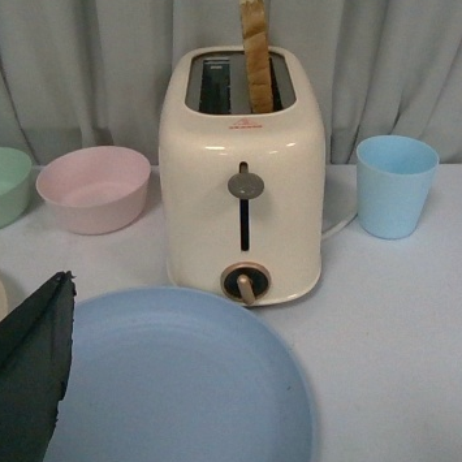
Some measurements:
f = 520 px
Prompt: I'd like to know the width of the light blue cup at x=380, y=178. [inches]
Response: 2.6in

